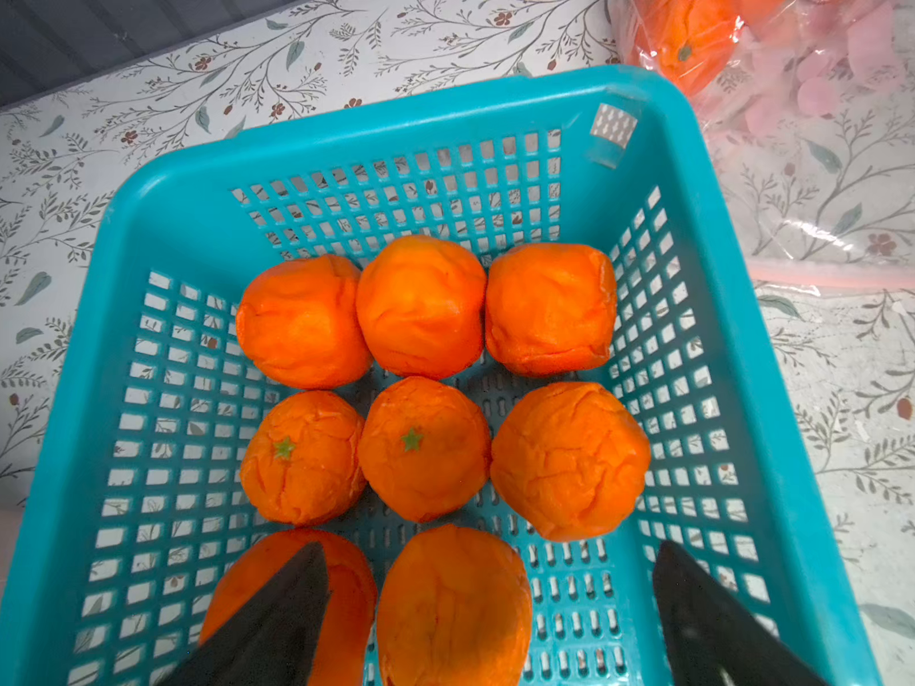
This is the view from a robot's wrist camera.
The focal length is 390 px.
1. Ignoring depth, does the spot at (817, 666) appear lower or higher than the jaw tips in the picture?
Lower.
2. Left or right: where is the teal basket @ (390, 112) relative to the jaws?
Left.
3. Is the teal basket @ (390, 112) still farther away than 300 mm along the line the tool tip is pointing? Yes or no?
No.
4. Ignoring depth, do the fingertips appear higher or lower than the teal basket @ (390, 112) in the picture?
Lower.
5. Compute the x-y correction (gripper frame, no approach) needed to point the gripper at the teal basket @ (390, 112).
Left 43 mm / up 96 mm.
